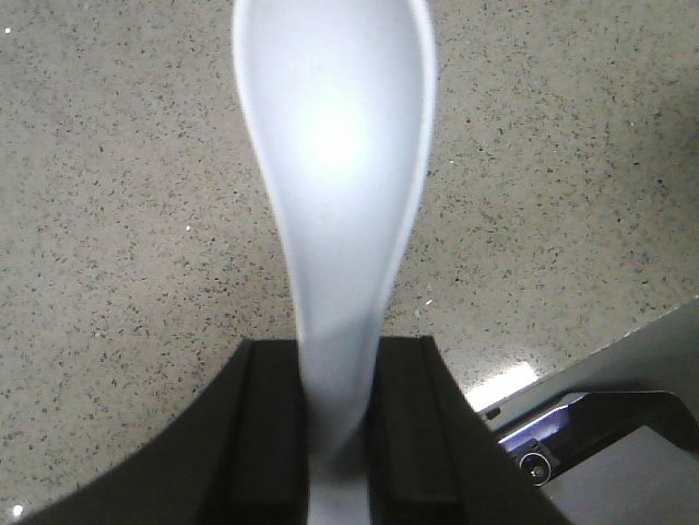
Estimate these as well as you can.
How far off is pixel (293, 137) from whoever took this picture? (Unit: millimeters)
Pixel (293, 137) sits about 104 mm away.
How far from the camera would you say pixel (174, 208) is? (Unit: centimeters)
Pixel (174, 208) sits about 32.4 cm away.
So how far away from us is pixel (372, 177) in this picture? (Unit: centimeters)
Its depth is about 10.2 cm.
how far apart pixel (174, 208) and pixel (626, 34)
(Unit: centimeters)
Roughly 29.8 cm in a straight line.
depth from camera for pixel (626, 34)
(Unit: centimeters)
About 33.8 cm from the camera.
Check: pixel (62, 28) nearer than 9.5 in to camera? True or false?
false
